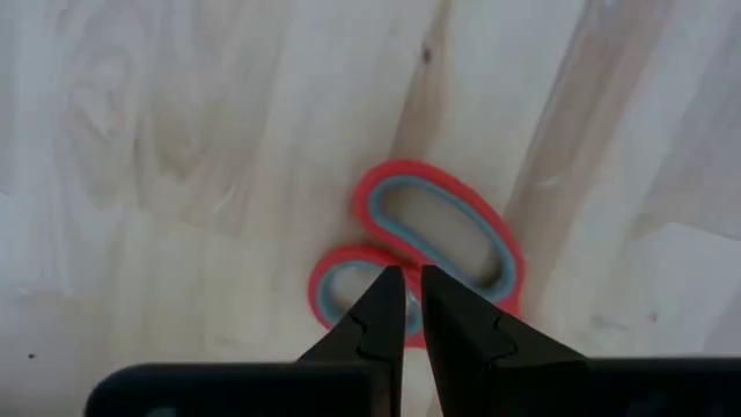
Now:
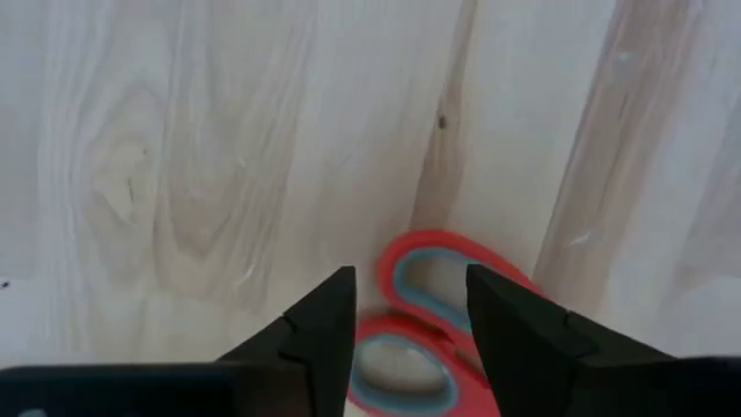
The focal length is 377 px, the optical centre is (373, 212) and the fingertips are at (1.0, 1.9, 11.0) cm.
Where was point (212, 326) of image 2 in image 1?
[191, 249]
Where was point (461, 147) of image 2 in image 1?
[443, 84]
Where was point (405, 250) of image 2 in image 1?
[382, 179]
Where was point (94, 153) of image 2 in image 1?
[73, 62]
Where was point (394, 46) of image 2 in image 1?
out of view
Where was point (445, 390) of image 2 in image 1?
[411, 317]
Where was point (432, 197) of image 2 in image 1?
[412, 130]
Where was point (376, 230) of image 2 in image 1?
[353, 157]
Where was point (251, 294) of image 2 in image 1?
[230, 219]
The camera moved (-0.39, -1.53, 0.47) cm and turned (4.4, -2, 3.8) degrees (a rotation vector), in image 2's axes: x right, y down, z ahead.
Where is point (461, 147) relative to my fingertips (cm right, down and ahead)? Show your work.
Same point in image 1: (443, 84)
Lens distortion: small
Corrected for the turn = (443, 84) rotated by (-4.4, 2, -3.8) degrees = (447, 110)
Disparity in y = 110 - 147 = -37 px
Pixels from centre = 110 - 212 = -102 px
Depth = (focal length × move down - pixels from centre × move ahead) / disparity = (377 × (-1.53) - (-102) × 0.47) / (-37) = (-576.81 - (-47.94)) / (-37) = -528.87 / (-37) = 14.3 cm
Right of the camera = (x - centre x) × depth / focal length = (461 - 373) × 14.3 / 377 = 3.3 cm
Down from the camera = (y - centre y) × depth / focal length = (147 - 212) × 14.3 / 377 = -2.5 cm
Offset = (right, down, depth) - fingertips = (3.3, -2.5, 14.3) - (1.0, 1.9, 11.0) = (2.3, -4.4, 3.3) cm
Between the fingers? no
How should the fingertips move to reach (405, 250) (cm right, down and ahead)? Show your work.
Same point in image 1: (382, 179)
Lens distortion: small
Corrected for the turn = (382, 179) rotated by (-4.4, 2, -3.8) degrees = (394, 207)
Disparity in y = 207 - 250 = -43 px
Pixels from centre = 207 - 212 = -5 px
Depth = (focal length × move down - pixels from centre × move ahead) / disparity = (377 × (-1.53) - (-5) × 0.47) / (-43) = (-576.81 - (-2.35)) / (-43) = -574.46 / (-43) = 13.4 cm
Right of the camera = (x - centre x) × depth / focal length = (405 - 373) × 13.4 / 377 = 1.1 cm
Down from the camera = (y - centre y) × depth / focal length = (250 - 212) × 13.4 / 377 = 1.4 cm
Offset = (right, down, depth) - fingertips = (1.1, 1.4, 13.4) - (1.0, 1.9, 11.0) = (0.1, -0.5, 2.4) cm
Between the fingers? no
